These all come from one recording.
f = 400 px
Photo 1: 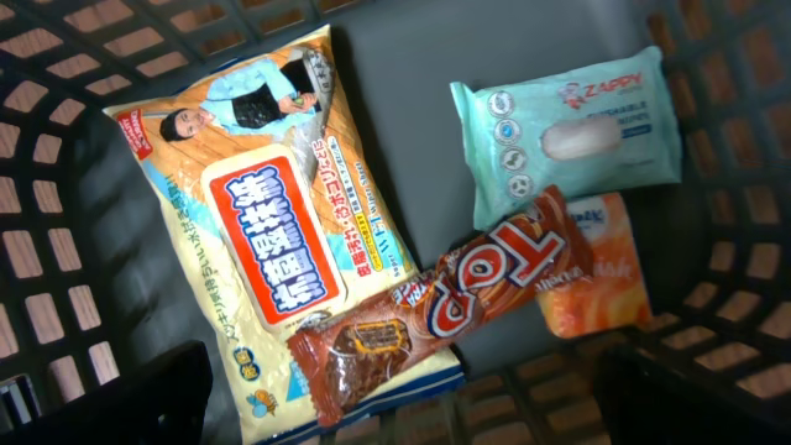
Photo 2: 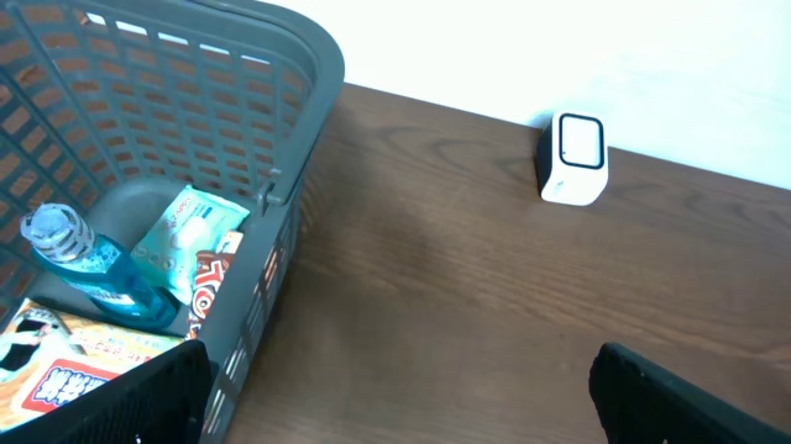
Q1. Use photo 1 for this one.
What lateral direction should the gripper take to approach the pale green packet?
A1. right

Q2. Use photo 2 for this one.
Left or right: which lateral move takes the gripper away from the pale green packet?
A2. right

